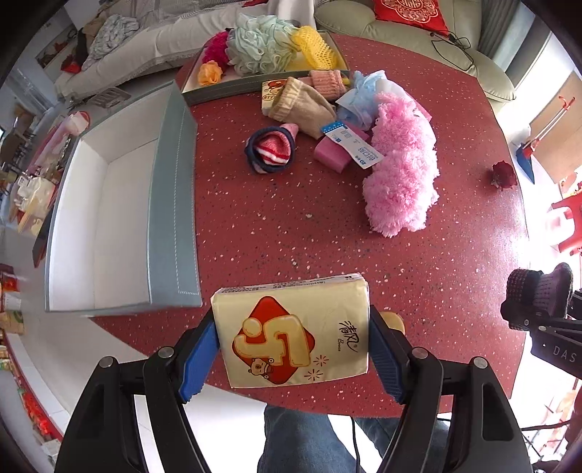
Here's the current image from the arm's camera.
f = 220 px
How far does the camera sit from the pale-yellow tissue pack @ (291, 333), in cm? Answer in a sentence.
Answer: From the lens, the pale-yellow tissue pack @ (291, 333) is about 9.6 centimeters away.
is pixel (316, 313) more distant from the lens than pixel (284, 396)
(Y/N)
Answer: N
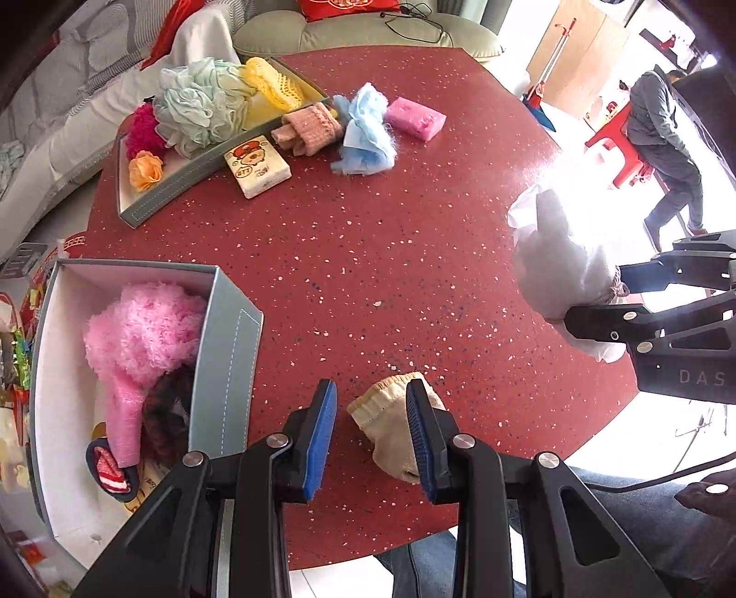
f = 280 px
How far does the camera sit from pixel (526, 329), in cm? Answer in a sentence.
Answer: From the lens, pixel (526, 329) is about 25.3 centimeters away.
is the sock @ (382, 423) more distant from the lens than the tissue pack @ (258, 166)
(Y/N)
Answer: N
